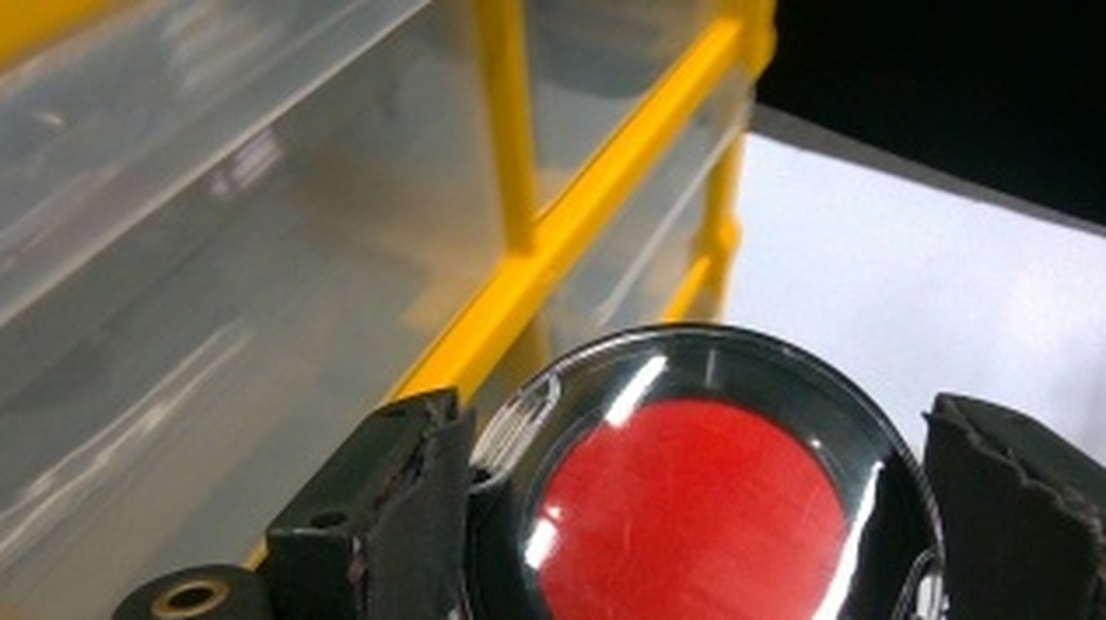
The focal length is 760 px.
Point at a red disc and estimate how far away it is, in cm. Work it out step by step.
Position in the image: (687, 530)
Edge pixels: (552, 483), (818, 609)
Span in pixels = sqrt((818 - 552)^2 + (609 - 483)^2) = 294 px
Actual span ≈ 3.3 cm
Depth = focal length * actual span / span in pixels = 760 * 3.3 / 294 = 8.5 cm
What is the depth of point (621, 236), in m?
0.20
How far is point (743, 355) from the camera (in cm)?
9.8
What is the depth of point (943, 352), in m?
0.44
